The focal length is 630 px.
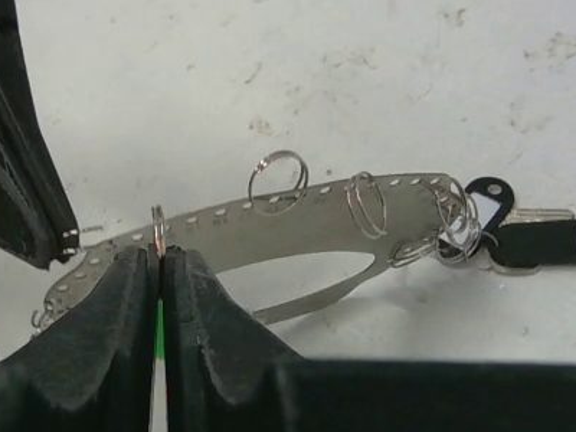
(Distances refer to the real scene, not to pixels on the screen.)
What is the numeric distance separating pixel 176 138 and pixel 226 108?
0.041 m

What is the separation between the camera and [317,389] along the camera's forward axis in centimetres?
3.6

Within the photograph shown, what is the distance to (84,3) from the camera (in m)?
0.593

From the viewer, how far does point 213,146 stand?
1.354 feet

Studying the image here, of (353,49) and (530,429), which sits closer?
(530,429)

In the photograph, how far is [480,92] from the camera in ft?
1.179

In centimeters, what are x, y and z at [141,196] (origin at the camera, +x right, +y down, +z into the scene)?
(-9.8, -1.3, 41.1)

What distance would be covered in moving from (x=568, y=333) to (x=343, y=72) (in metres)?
0.203

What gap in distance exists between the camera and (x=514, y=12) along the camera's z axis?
15.06 inches

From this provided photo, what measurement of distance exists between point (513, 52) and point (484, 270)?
0.135 m

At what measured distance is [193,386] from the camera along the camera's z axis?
0.264ft

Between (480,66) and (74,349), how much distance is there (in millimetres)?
334

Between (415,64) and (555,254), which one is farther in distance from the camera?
(415,64)

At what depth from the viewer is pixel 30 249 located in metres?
0.178

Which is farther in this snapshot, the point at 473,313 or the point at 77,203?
the point at 77,203

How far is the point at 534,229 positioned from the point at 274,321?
127mm

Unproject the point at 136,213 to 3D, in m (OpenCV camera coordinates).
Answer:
(-0.101, -0.001, 0.404)

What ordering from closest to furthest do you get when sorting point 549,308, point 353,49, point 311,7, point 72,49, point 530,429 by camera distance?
1. point 530,429
2. point 549,308
3. point 353,49
4. point 311,7
5. point 72,49

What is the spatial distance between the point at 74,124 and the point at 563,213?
35.3 cm

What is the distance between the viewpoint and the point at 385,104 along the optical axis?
37.9 cm

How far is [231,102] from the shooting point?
0.429m

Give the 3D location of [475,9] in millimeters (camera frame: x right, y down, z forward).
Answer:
(111, -125, 395)

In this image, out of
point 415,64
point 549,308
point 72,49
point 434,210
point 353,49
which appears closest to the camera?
point 434,210
